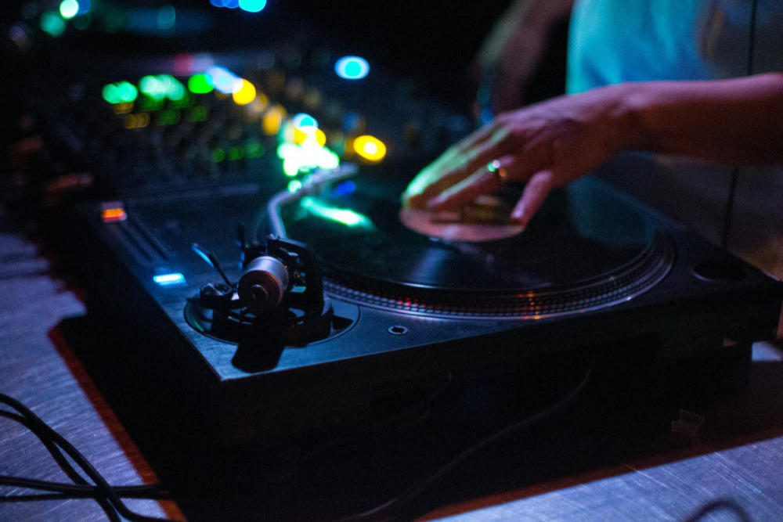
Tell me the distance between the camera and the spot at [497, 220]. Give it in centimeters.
111.3
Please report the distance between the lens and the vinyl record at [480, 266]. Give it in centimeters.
99.9
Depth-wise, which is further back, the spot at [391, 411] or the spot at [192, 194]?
spot at [192, 194]
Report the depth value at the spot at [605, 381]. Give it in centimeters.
99.5
